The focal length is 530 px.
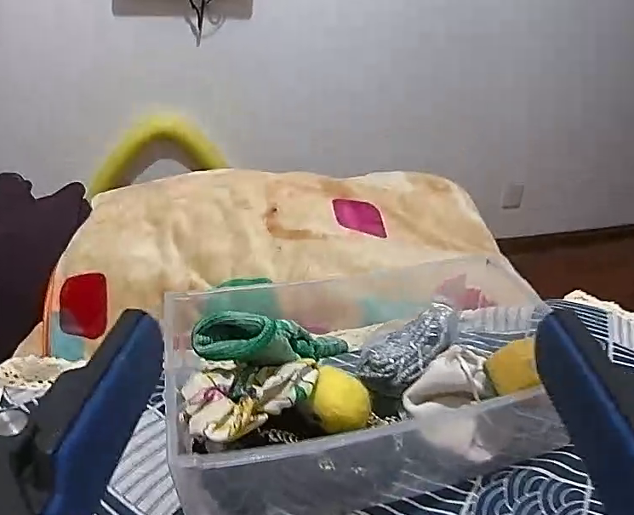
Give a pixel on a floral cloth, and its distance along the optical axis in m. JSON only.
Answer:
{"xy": [236, 400], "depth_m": 0.270}

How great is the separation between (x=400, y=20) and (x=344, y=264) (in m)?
1.104

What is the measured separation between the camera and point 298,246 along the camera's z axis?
74.9cm

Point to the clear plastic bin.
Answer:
(351, 485)

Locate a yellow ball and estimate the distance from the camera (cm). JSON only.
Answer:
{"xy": [342, 400], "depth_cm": 29.5}

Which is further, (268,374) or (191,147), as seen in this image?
(191,147)

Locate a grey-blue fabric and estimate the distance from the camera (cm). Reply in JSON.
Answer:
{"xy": [410, 349], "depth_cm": 35.1}

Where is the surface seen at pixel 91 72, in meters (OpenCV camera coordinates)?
(-0.671, -0.515, 1.363)

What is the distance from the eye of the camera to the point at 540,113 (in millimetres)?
1793

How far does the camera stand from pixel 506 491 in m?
0.283

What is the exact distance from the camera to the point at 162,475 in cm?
30.3

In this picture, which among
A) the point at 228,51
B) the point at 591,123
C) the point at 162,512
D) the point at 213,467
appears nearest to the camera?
the point at 213,467

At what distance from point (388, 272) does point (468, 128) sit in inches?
59.22

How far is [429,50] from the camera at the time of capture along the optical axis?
157.7cm

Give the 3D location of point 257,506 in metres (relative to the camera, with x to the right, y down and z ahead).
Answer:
(-0.033, 0.133, 0.255)

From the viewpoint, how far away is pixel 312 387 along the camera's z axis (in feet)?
0.947

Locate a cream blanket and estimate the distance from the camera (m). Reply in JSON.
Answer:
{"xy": [265, 221], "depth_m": 0.789}

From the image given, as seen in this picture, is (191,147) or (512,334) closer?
(512,334)

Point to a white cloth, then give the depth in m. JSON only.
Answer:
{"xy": [448, 383], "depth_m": 0.300}

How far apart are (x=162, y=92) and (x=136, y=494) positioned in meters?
1.365

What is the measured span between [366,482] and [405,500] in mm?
41

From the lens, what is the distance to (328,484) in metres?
0.258

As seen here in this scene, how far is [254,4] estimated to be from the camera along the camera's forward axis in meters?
1.385
